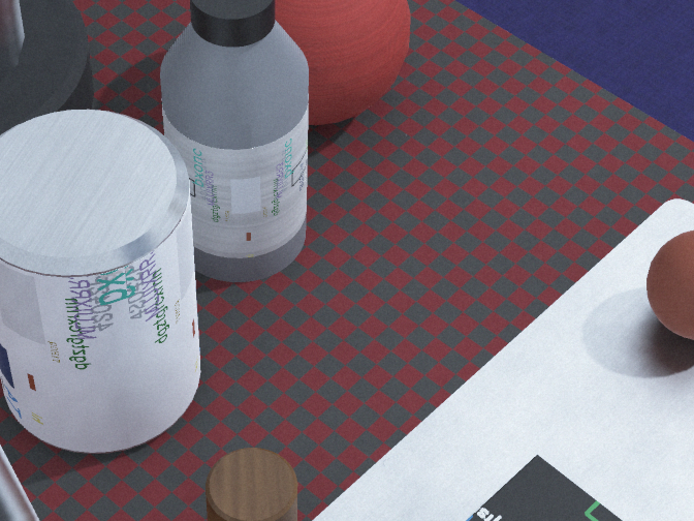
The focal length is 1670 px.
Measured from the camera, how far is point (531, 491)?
58.3 centimetres

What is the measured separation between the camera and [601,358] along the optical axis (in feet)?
2.123

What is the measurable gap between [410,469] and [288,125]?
133 millimetres

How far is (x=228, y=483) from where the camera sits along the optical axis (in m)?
0.552

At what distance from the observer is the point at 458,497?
0.605m

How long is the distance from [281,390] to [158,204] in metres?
0.117

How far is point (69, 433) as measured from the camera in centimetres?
59.9

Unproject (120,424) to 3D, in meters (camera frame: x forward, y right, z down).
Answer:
(0.596, -0.081, 0.058)

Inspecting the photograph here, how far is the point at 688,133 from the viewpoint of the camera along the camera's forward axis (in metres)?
1.680

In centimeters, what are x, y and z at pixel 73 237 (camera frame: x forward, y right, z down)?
(53.4, -8.7, -0.7)

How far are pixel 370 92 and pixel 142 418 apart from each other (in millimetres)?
175

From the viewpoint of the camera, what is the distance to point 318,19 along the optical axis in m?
0.665

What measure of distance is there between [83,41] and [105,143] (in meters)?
0.156

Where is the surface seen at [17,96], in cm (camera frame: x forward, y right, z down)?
(68.0, -13.4, -6.6)

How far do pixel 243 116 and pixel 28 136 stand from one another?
7.9 cm

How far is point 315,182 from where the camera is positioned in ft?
2.303

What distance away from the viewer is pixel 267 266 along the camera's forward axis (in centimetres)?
66.3
